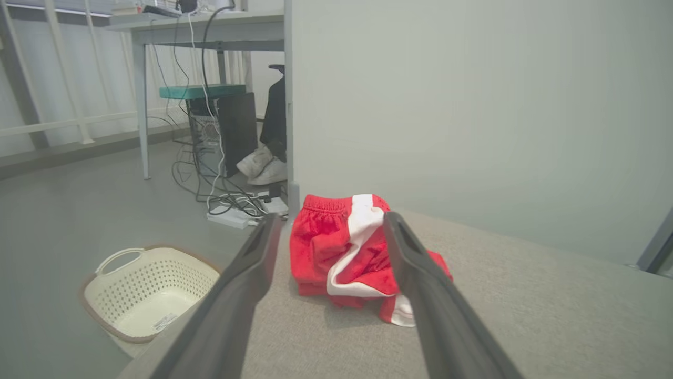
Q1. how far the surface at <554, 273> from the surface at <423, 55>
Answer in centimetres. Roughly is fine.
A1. Roughly 53 centimetres in a straight line.

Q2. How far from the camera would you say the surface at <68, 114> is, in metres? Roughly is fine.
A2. Its depth is about 1.45 metres.

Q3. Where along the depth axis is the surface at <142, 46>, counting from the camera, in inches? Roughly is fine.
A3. It's about 43 inches away.

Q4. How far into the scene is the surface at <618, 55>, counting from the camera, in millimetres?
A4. I'd say 481 millimetres.

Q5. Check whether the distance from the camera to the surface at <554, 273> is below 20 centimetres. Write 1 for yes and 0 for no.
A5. 0

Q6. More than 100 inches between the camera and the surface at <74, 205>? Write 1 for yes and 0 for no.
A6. 0

